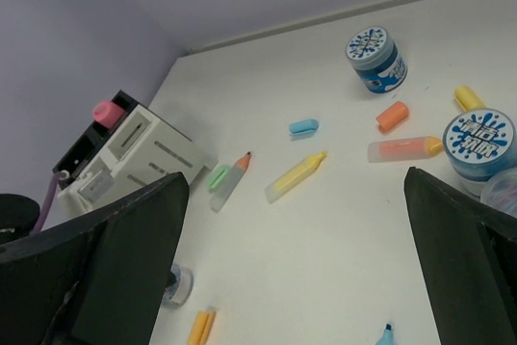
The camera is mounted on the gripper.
### What's the camera depth reading for the blue marker at pixel (387, 340) in millimetres?
About 347 millimeters

### Would moving the gripper 130 millimeters in its pointing direction leave it still before the orange cap at pixel (398, 112)?
Yes

### How big is the sideways gap from the hand to the orange cap at pixel (398, 112), and which way in millimetres?
Right: 119 millimeters

### left or right of the jaws: the blue marker at pixel (387, 340)
Right

